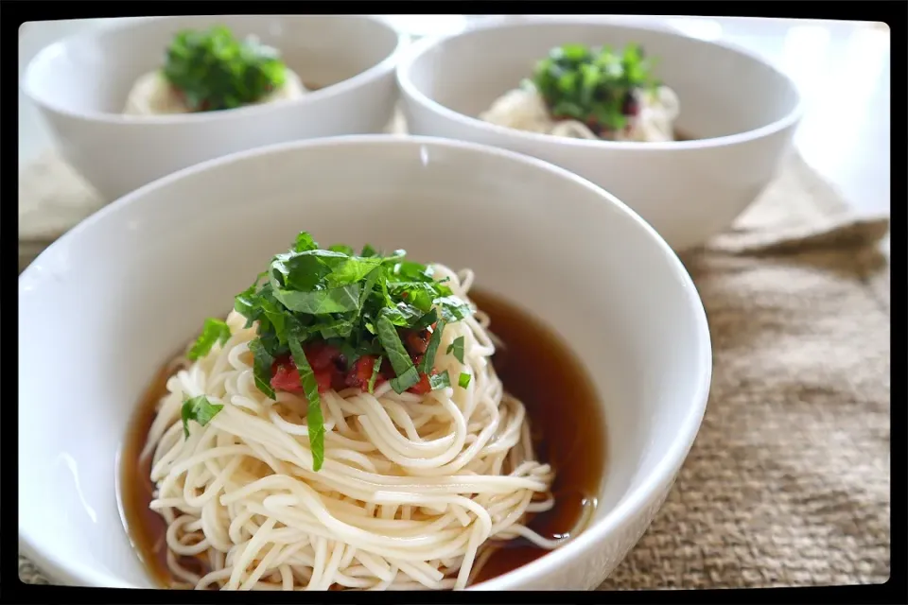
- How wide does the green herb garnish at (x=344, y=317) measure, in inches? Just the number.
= 2.3
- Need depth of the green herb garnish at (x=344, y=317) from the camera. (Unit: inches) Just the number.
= 8.4
